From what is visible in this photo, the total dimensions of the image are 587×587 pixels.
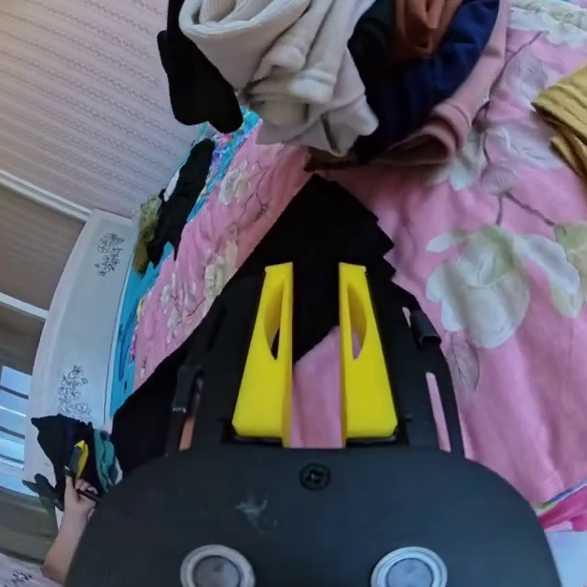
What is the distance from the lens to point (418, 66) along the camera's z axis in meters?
0.155

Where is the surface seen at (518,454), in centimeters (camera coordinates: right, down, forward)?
(16.1, 12.5, 13.6)

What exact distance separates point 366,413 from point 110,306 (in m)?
2.041

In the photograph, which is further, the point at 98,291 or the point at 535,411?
the point at 98,291

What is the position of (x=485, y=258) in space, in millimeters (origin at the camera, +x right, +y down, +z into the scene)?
(159, -26, 188)

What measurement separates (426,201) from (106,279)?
2.103 meters

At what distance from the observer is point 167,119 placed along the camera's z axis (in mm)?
1540

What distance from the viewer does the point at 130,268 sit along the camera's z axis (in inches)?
73.48

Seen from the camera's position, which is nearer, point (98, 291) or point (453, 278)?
point (453, 278)

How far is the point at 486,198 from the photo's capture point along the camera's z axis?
0.194 metres

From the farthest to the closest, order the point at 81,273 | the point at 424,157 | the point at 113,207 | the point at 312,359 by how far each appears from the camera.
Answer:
the point at 113,207
the point at 81,273
the point at 312,359
the point at 424,157

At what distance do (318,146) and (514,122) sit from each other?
0.231 meters

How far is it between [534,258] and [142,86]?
2.128m

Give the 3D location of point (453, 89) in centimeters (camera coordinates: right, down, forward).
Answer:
(14.0, -17.7, 16.6)

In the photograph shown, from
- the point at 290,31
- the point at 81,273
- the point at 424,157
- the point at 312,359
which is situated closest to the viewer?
the point at 290,31

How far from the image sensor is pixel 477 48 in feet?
0.488

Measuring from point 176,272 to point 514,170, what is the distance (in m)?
0.888

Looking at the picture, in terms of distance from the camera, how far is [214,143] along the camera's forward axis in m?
1.097

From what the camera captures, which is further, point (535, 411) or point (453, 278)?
point (453, 278)

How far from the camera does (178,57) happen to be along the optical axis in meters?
0.169

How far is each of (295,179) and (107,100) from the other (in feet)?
6.183

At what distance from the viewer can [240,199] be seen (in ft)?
1.966

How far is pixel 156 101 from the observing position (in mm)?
1414
